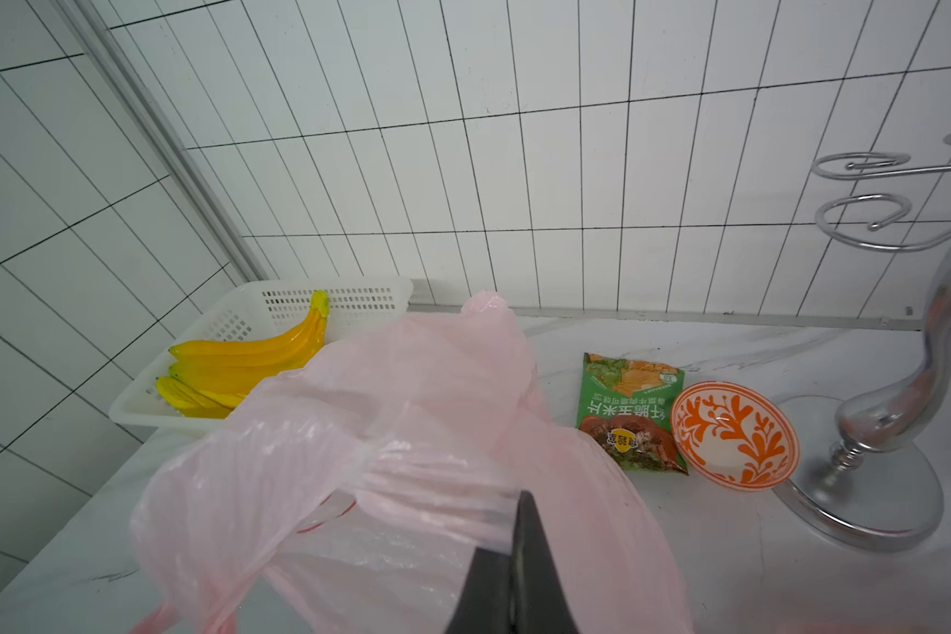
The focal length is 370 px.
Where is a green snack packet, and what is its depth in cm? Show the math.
Pixel: (629, 391)
Endpoints: (631, 468), (639, 361)
Size in the image = √((639 - 631)² + (468 - 361)²) = 107 px
True size ≈ 13.6 cm
Distance from the camera = focal length × true size / size in the image = 370 × 13.6 / 107 = 47.0 cm
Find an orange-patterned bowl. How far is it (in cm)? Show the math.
Pixel: (735, 436)
Endpoints: (707, 477), (761, 396)
Size in the image = √((761 - 707)² + (477 - 396)²) = 97 px
True size ≈ 10.2 cm
Distance from the camera = focal length × true size / size in the image = 370 × 10.2 / 97 = 38.9 cm
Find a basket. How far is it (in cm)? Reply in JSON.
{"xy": [260, 309], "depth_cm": 66.3}
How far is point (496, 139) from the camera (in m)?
0.509
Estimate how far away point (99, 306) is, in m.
0.552
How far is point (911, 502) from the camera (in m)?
0.342
